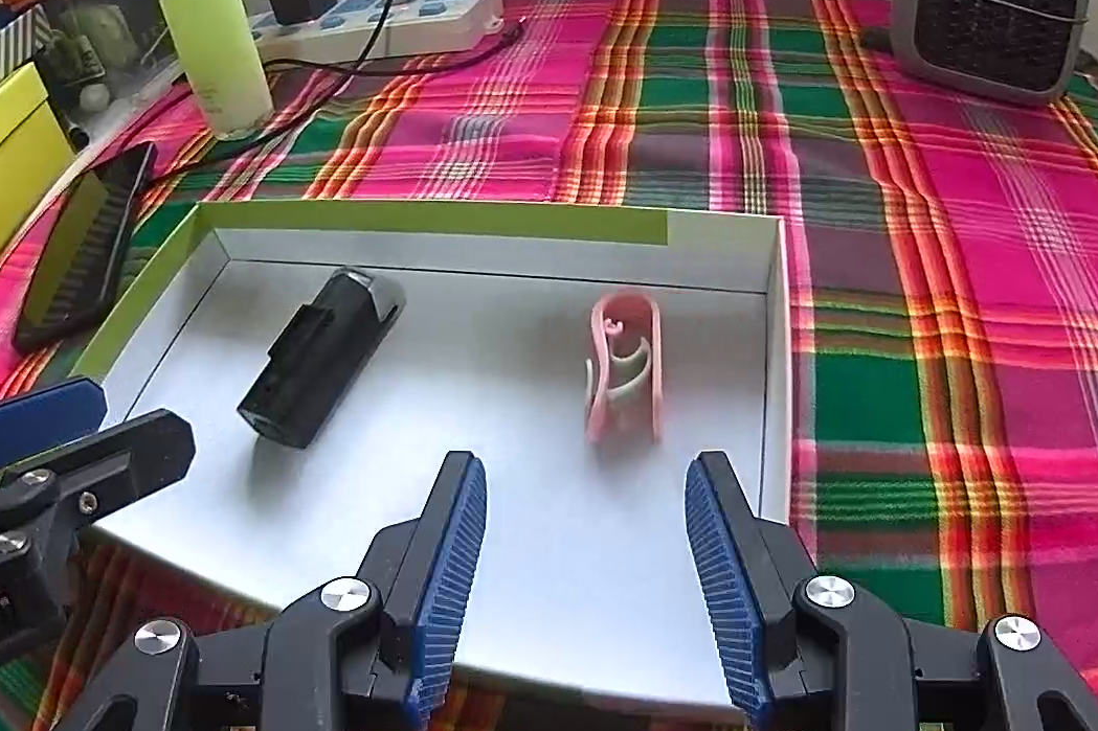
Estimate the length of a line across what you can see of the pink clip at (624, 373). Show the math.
Actual size ≈ 4.4 cm
Endpoints: (624, 427), (626, 289)
Size in pixels = √((626 − 624)² + (427 − 289)²) = 138 px
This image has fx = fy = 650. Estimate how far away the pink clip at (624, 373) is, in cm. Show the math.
Depth = focal length × actual size / size in pixels = 650 × 4.4 / 138 = 20.7 cm
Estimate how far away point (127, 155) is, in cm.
34.8
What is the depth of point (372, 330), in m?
0.219
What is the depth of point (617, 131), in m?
0.306
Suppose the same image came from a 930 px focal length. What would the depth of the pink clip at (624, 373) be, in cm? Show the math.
Depth = focal length × actual size / size in pixels = 930 × 4.4 / 138 = 29.7 cm
